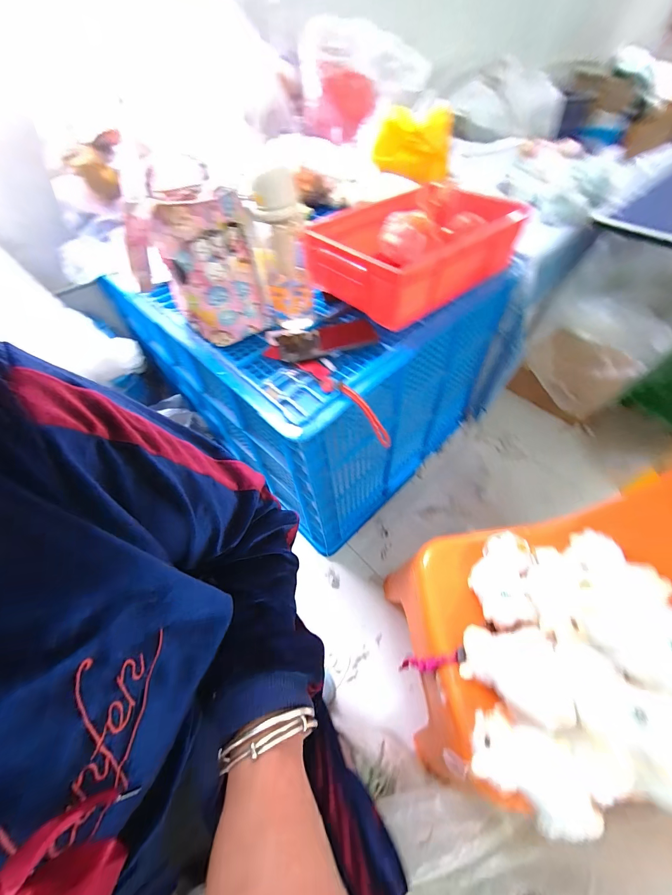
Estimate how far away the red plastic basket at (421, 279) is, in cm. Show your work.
Edge pixels: (309, 276), (529, 209)
True size ≈ 43.3 cm
Size in the image = sqrt((529 - 309)^2 + (276 - 209)^2) = 230 px
Focal length ≈ 310 px
Distance from the camera = focal length * true size / size in the image = 310 * 43.3 / 230 = 58.4 cm
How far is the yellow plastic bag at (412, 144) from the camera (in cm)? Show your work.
Edge pixels: (373, 144), (451, 144)
True size ≈ 21.3 cm
Size in the image = 451 - 373 = 78 px
Distance from the camera = focal length * true size / size in the image = 310 * 21.3 / 78 = 84.7 cm
